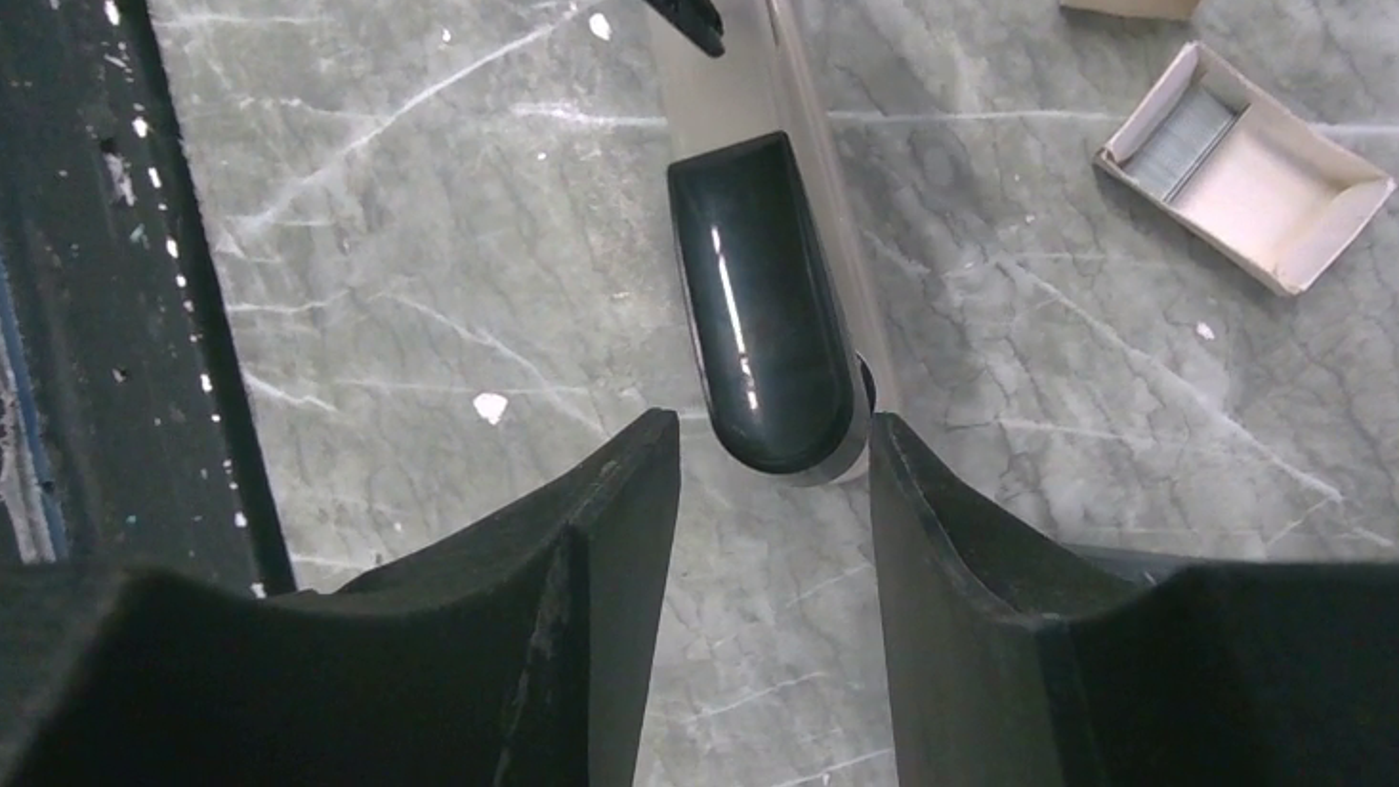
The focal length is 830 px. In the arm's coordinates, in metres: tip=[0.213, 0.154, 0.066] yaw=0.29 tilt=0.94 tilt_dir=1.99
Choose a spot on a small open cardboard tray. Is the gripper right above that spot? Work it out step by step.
Small open cardboard tray: at (1247, 161)
Going straight down, the gripper lands at: (769, 432)
Offset right in the picture ≈ 0.100 m
Offset up in the picture ≈ 0.059 m
Picture right, in the arm's axes = (cos(yaw), sin(yaw)) = (cos(0.29), sin(0.29)) = (0.958, 0.286)
Picture up, in the arm's axes = (-sin(yaw), cos(yaw)) = (-0.286, 0.958)
Move = offset right · picture right + offset up · picture up = 0.100 · (0.958, 0.286) + 0.059 · (-0.286, 0.958) = (0.079, 0.085) m
Goal = tip + move = (0.213, 0.154) + (0.079, 0.085) = (0.292, 0.239) m
Distance to move = √(0.079² + 0.085²) = 0.116 m
Lined up (within 0.02 m)? 0.116 ≥ 0.02, so no
